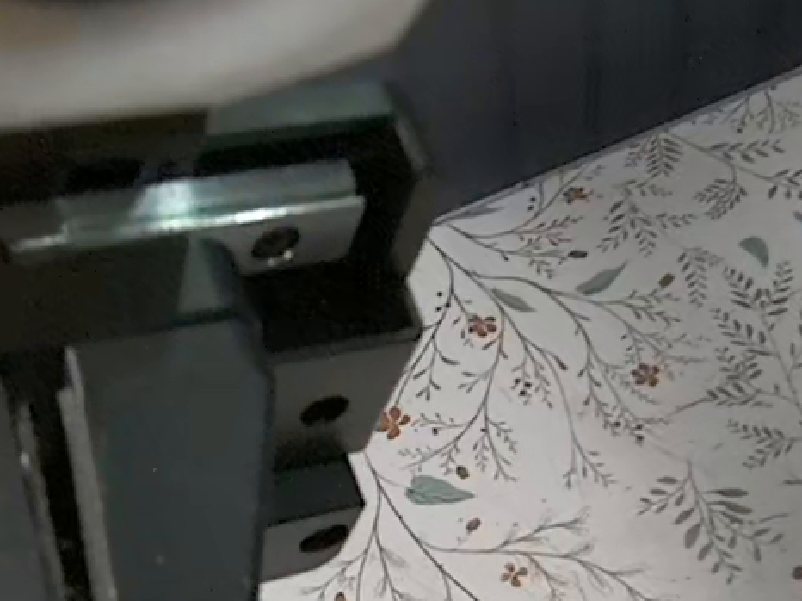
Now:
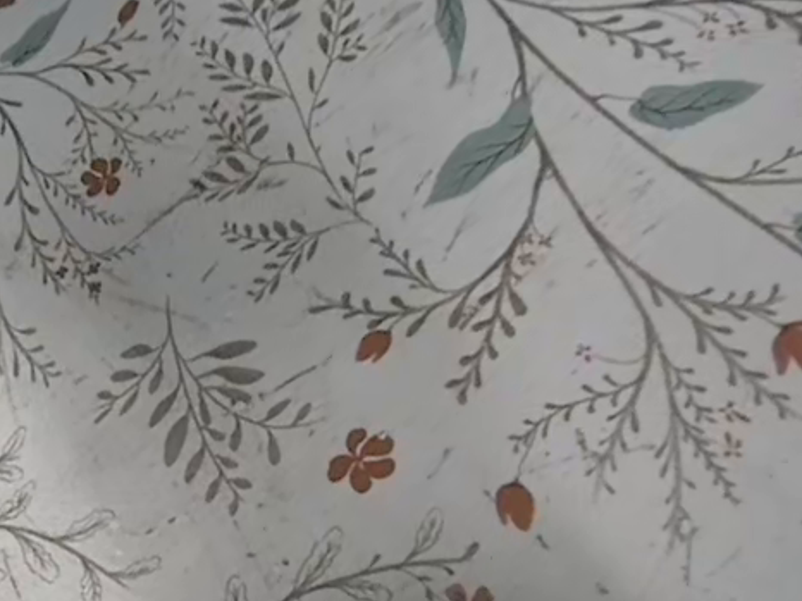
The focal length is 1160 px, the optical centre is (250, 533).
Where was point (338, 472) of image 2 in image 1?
[799, 574]
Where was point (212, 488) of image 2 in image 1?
[715, 566]
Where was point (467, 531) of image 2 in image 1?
out of view
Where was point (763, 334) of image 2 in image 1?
out of view
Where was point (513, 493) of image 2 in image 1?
out of view
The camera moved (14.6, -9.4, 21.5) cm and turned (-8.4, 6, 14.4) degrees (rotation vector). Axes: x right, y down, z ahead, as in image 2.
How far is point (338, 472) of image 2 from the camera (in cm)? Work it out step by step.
In image 1: (799, 574)
Lens distortion: small
With the camera's turn undone = (799, 574) rotated by (8.4, -6, -14.4) degrees = (636, 287)
Shift in x = 636 − 338 = 298 px
Pixels from centre = 636 − 250 = 386 px
Depth = (focal length × move right − pixels from centre × move ahead) / shift = (1160 × 14.6 − 386 × 21.5) / 298 = (16936 − 8299) / 298 = 8637 / 298 = 29.0 cm
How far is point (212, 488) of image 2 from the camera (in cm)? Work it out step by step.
In image 1: (715, 566)
Lens distortion: small
With the camera's turn undone = (715, 566) rotated by (8.4, -6, -14.4) degrees = (558, 299)
Shift in x = 558 − 212 = 346 px
Pixels from centre = 558 − 250 = 308 px
Depth = (focal length × move right − pixels from centre × move ahead) / shift = (1160 × 14.6 − 308 × 21.5) / 346 = (16936 − 6622) / 346 = 10314 / 346 = 29.8 cm
